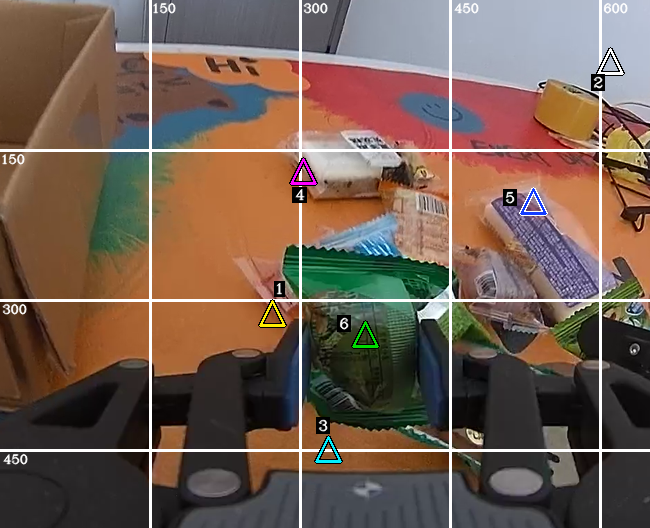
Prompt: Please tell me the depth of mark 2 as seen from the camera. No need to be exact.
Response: 868 millimeters

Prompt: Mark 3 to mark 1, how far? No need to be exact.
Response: 76 millimeters

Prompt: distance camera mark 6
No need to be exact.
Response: 139 millimeters

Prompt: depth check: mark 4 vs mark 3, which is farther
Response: mark 4

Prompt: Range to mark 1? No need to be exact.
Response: 250 millimeters

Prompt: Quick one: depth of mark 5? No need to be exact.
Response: 332 millimeters

